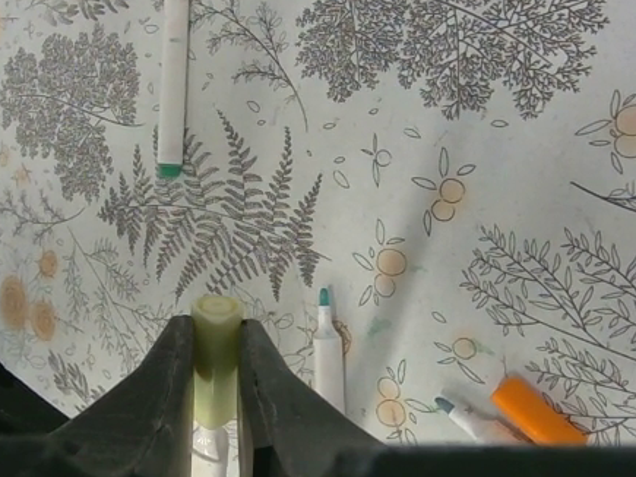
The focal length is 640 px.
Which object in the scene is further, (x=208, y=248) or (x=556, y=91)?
(x=208, y=248)

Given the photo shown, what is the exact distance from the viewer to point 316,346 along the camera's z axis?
0.27 m

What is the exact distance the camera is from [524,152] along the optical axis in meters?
0.23

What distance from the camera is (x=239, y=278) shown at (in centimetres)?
30.4

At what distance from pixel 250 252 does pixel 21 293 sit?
21.2 centimetres

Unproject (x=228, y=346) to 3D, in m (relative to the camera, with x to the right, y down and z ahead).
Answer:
(-0.020, 0.024, 0.139)

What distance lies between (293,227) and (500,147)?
9.4cm

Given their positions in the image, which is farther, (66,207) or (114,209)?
(66,207)

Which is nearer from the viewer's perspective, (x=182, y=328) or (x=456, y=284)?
(x=182, y=328)

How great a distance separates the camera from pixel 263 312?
0.30 m

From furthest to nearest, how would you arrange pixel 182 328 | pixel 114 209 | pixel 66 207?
pixel 66 207
pixel 114 209
pixel 182 328

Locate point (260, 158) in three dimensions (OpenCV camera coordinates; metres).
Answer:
(-0.027, -0.037, 0.296)

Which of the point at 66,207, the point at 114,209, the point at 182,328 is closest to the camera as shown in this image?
the point at 182,328

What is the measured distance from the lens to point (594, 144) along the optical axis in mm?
220

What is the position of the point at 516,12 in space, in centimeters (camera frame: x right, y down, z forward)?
(6.7, -7.8, 23.2)

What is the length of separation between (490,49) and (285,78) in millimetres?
90

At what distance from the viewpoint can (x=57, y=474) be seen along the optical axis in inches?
1.46

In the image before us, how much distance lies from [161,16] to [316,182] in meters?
0.14

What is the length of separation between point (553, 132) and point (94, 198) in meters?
0.25

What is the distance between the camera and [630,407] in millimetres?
215

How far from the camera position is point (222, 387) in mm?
145

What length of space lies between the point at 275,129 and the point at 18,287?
0.798 ft

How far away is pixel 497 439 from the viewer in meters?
0.23
